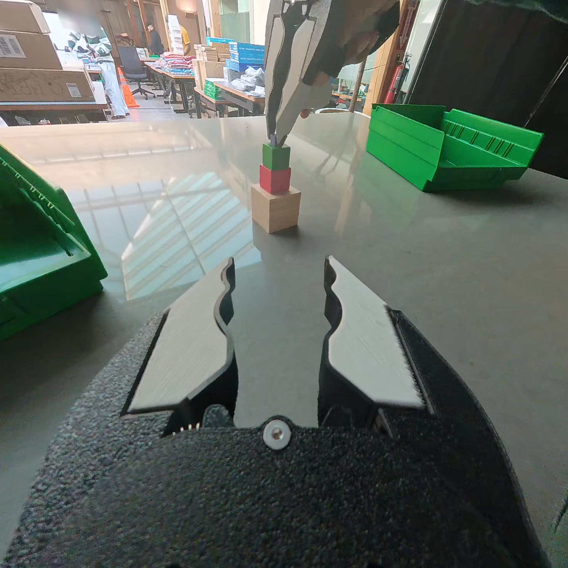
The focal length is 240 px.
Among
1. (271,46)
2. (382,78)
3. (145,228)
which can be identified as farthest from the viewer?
(382,78)

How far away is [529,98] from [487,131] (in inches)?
79.65

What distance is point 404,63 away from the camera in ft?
6.711

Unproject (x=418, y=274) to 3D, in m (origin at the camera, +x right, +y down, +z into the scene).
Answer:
(0.165, -0.012, 0.293)

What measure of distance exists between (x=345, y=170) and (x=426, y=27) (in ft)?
10.626

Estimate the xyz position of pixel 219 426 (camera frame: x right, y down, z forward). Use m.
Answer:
(-0.015, 0.034, 0.057)

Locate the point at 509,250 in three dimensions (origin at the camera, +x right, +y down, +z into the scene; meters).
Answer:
(0.323, -0.048, 0.340)

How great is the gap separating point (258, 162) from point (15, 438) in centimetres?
54.7

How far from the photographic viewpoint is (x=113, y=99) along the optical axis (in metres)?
4.392

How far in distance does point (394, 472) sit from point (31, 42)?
2777mm

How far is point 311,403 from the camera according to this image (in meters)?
0.179

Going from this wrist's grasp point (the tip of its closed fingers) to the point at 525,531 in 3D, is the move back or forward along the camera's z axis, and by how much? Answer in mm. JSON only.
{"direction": "back", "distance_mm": 110}

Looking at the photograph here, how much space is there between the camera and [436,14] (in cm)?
79.8

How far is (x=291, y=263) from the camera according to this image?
29.4cm

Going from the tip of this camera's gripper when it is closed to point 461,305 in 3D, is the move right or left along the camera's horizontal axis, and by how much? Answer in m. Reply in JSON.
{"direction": "right", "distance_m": 0.193}

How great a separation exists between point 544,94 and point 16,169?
303.5 centimetres

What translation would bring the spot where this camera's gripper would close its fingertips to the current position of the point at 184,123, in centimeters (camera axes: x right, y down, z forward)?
(-31.2, -48.9, 59.4)

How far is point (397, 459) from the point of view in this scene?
0.048 metres

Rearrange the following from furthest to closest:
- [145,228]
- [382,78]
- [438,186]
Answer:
[382,78], [438,186], [145,228]

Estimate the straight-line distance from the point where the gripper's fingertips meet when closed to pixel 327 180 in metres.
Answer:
0.401

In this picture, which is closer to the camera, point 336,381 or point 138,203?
point 336,381

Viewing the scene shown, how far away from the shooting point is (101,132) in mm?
630

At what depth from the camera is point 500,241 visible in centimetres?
35.6

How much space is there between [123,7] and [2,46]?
551.7 cm

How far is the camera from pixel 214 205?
387 millimetres

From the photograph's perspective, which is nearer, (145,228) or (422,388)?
(422,388)

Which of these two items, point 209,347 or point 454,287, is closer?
point 209,347
